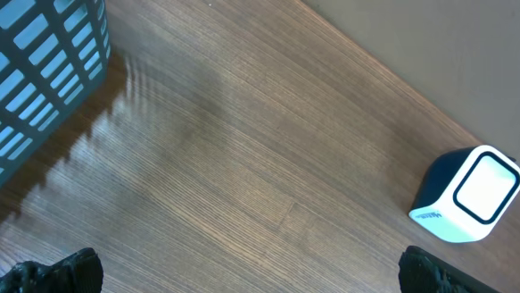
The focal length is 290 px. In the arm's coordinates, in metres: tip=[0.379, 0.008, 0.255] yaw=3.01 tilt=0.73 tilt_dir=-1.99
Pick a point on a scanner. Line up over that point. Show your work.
Scanner: pixel (467, 194)
Spot straight below the gripper: (193, 239)
Gap right in the picture ≈ 0.347 m
Gap up in the picture ≈ 0.061 m
Picture right, in the arm's axes = (cos(yaw), sin(yaw)) = (cos(3.01), sin(3.01)) = (-0.991, 0.131)
Picture up, in the arm's axes = (-sin(yaw), cos(yaw)) = (-0.131, -0.991)
Move = gap right × picture right + gap up × picture up = 0.347 × (-0.991, 0.131) + 0.061 × (-0.131, -0.991) = (-0.352, -0.015) m
Goal = tip + move = (0.379, 0.008) + (-0.352, -0.015) = (0.027, -0.007) m
Length of the move = √((-0.352)² + (-0.015)²) = 0.352 m
Lined up before the move (within 0.02 m)? 0.352 ≥ 0.02, so no
